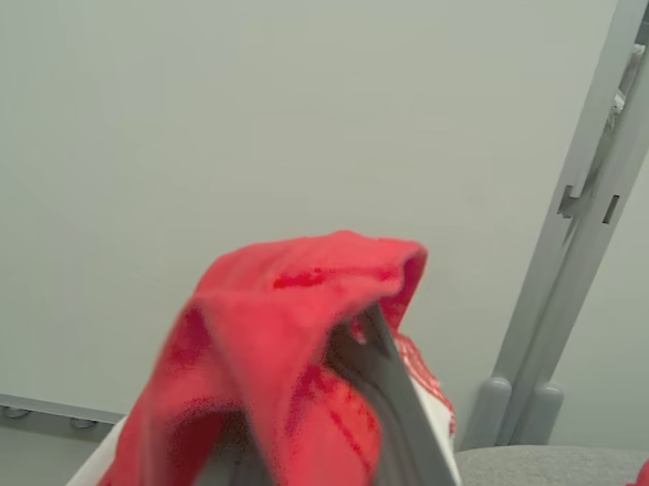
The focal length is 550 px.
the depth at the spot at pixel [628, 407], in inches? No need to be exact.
Roughly 29 in from the viewpoint.

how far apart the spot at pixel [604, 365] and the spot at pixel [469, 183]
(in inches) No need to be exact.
I'd say 12 in.

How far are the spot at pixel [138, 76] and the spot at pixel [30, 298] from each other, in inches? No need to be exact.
That's roughly 13 in.

